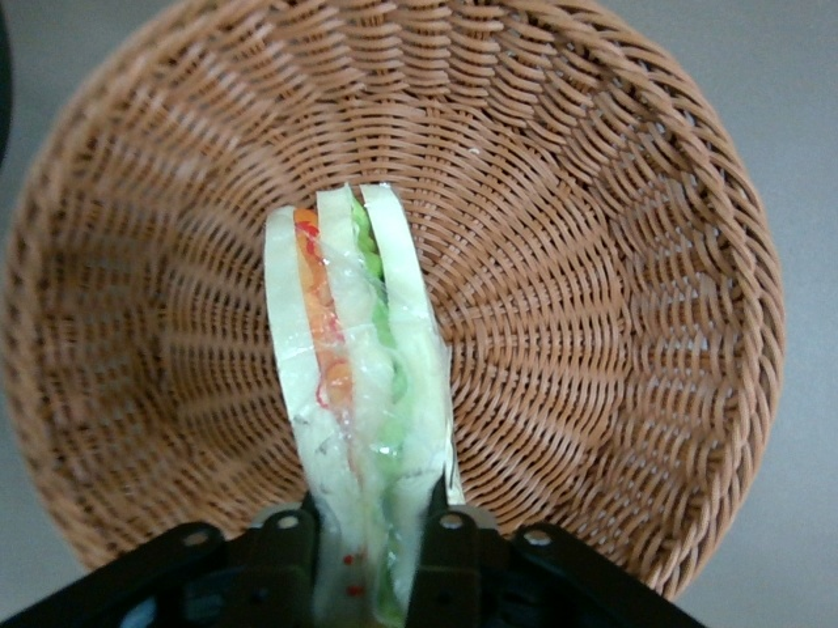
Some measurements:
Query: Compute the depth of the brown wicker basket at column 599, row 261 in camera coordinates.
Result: 220 millimetres
